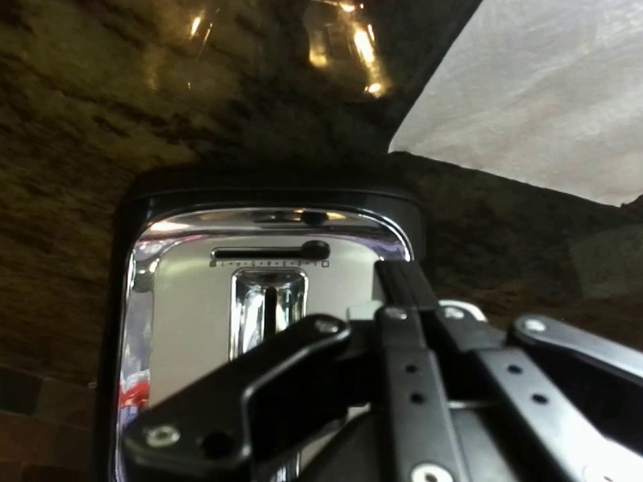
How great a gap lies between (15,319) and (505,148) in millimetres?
435

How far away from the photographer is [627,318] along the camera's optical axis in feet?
1.493

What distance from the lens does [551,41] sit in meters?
0.198

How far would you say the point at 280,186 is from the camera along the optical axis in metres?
0.240

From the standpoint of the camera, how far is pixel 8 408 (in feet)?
1.763

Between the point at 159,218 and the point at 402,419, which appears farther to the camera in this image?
the point at 159,218

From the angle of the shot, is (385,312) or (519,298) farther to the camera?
(519,298)

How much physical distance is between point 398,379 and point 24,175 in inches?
10.10

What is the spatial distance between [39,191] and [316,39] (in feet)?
0.618

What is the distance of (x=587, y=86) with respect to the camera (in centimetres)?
21.8

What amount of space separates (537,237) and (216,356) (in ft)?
0.752

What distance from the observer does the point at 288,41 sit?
0.199 metres

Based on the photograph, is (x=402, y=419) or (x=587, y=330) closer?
(x=402, y=419)

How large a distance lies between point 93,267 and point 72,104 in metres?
0.168

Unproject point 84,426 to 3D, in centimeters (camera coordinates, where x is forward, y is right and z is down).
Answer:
(61.4, -30.1, 23.6)

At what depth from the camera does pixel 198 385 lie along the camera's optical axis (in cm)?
9.8

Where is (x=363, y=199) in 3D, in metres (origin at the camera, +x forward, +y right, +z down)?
(0.243, 0.020, -0.021)

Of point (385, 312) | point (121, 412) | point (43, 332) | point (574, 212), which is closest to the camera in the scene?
point (385, 312)

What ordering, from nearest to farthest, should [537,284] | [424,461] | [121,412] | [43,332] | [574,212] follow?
[424,461] < [121,412] < [574,212] < [537,284] < [43,332]

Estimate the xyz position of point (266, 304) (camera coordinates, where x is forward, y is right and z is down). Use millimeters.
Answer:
(228, -26, 30)

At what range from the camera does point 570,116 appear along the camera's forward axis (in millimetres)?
232

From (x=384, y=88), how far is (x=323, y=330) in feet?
0.456

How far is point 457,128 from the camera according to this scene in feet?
0.776
